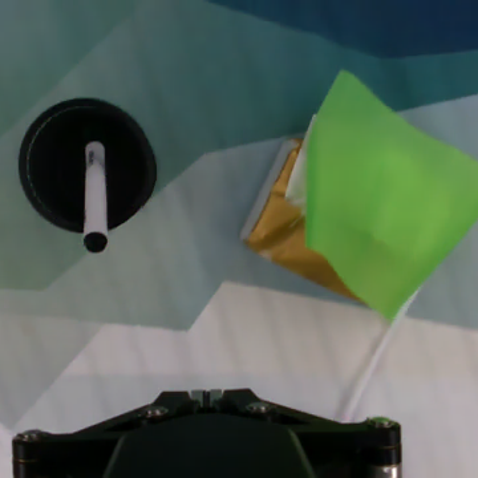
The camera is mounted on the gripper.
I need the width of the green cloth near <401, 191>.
My estimate is 13.3 centimeters.
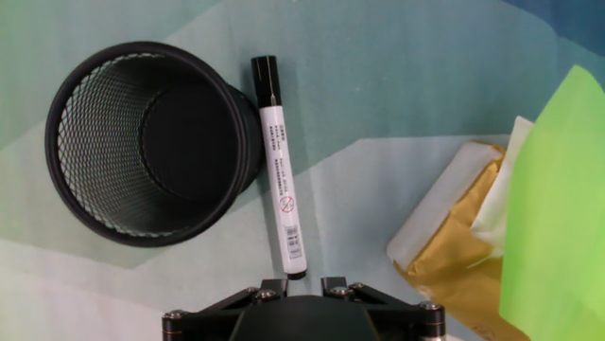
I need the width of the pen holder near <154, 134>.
My estimate is 8.8 centimeters.
